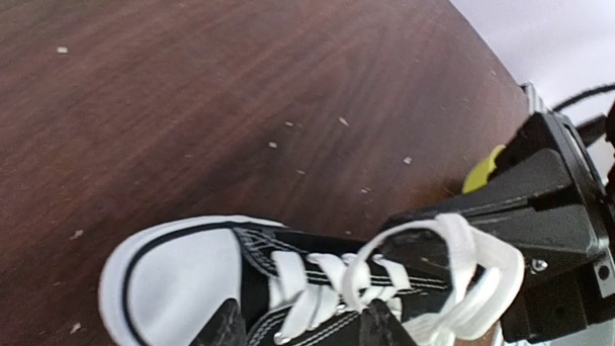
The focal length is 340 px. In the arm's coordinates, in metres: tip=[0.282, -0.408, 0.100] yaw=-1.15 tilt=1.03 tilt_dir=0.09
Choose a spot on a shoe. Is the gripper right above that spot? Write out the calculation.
Shoe: pixel (301, 285)
Spot straight below the gripper: (222, 313)
Gap right in the image: about 0.020 m
Gap up in the image: about 0.014 m
Image right, in the arm's axes = (cos(yaw), sin(yaw)) = (cos(-1.15), sin(-1.15)) = (0.408, -0.913)
Image up, in the arm's axes = (-sin(yaw), cos(yaw)) = (0.913, 0.408)
Move = gap right * image right + gap up * image up = 0.020 * (0.408, -0.913) + 0.014 * (0.913, 0.408) = (0.021, -0.013) m
Target = tip + move = (0.282, -0.408) + (0.021, -0.013) = (0.303, -0.421) m
Length of the move = sqrt(0.021^2 + (-0.013)^2) = 0.025 m
Lined up (within 0.02 m)? 0.025 >= 0.02, so no
